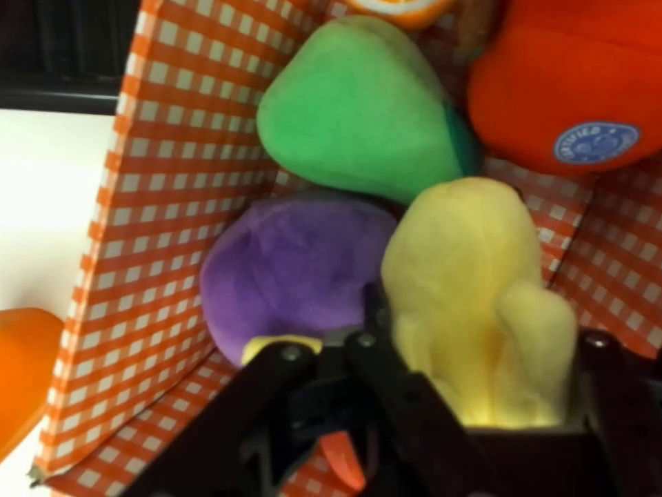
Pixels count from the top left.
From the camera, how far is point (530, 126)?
6 in
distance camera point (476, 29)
6 in
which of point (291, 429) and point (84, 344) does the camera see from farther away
point (84, 344)
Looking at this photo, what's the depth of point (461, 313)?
5 in
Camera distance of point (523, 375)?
5 in
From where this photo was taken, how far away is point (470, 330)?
5 in
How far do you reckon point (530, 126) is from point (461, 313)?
2 in
